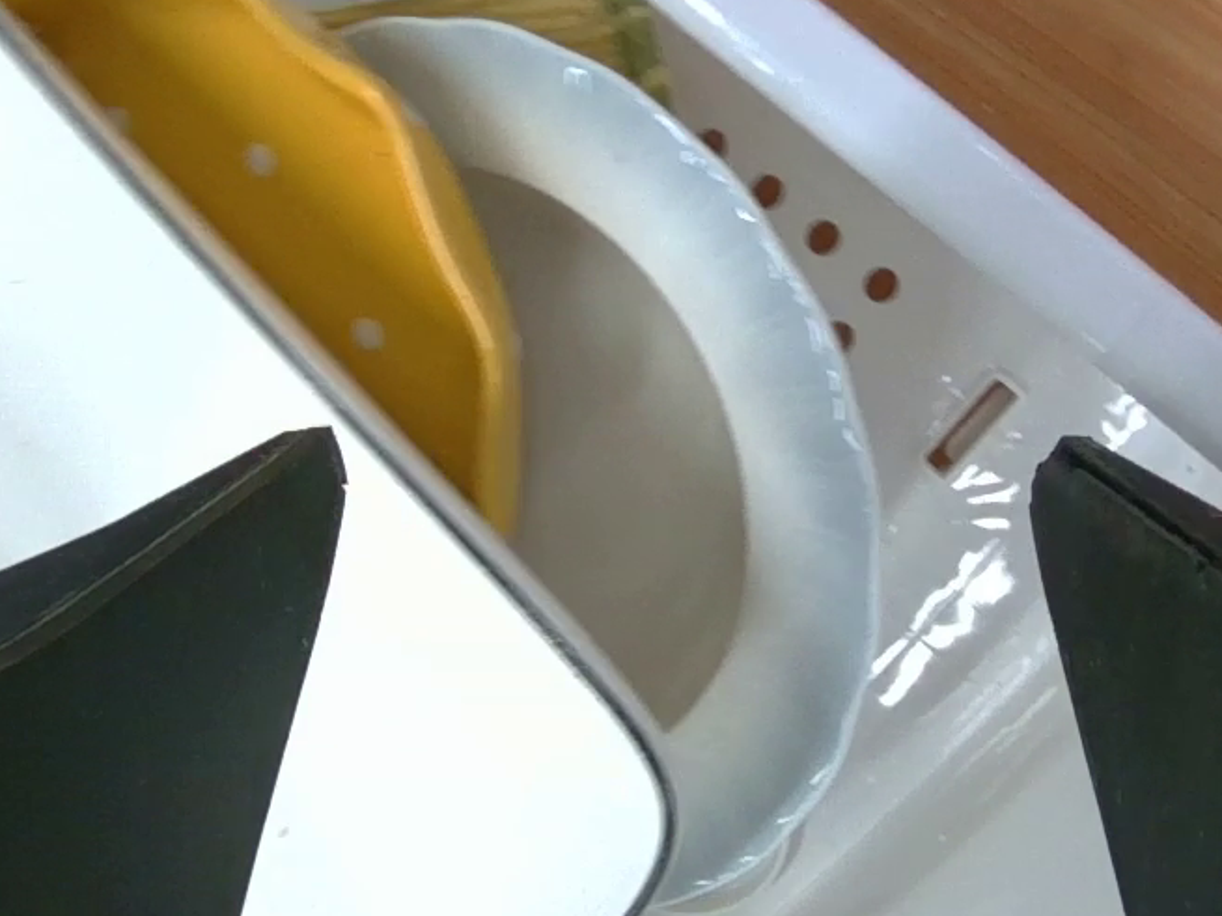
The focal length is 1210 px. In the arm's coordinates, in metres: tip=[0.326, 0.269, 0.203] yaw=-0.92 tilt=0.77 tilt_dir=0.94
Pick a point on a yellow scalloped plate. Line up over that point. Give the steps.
Yellow scalloped plate: at (319, 202)
Going straight down, the gripper lands at: (802, 341)
Error right in the picture ≈ -0.107 m
Error up in the picture ≈ 0.025 m
Picture right, in the arm's axes = (cos(yaw), sin(yaw)) = (cos(-0.92), sin(-0.92)) = (0.606, -0.796)
Picture up, in the arm's axes = (-sin(yaw), cos(yaw)) = (0.796, 0.606)
Move = error right * picture right + error up * picture up = -0.107 * (0.606, -0.796) + 0.025 * (0.796, 0.606) = (-0.045, 0.100) m
Target = tip + move = (0.326, 0.269) + (-0.045, 0.100) = (0.281, 0.369) m
Distance to move = sqrt((-0.045)^2 + 0.100^2) = 0.110 m
Lined up already (within 0.02 m)? 0.110 >= 0.02, so no
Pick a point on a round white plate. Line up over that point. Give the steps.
Round white plate: at (767, 454)
Going straight down, the gripper lands at: (802, 341)
Error right in the picture ≈ -0.009 m
Error up in the picture ≈ -0.025 m
Picture right, in the arm's axes = (cos(yaw), sin(yaw)) = (cos(-0.92), sin(-0.92)) = (0.606, -0.796)
Picture up, in the arm's axes = (-sin(yaw), cos(yaw)) = (0.796, 0.606)
Move = error right * picture right + error up * picture up = -0.009 * (0.606, -0.796) + (-0.025) * (0.796, 0.606) = (-0.025, -0.008) m
Target = tip + move = (0.326, 0.269) + (-0.025, -0.008) = (0.301, 0.261) m
Distance to move = sqrt((-0.025)^2 + (-0.008)^2) = 0.026 m
Lined up already (within 0.02 m)? 0.026 >= 0.02, so no
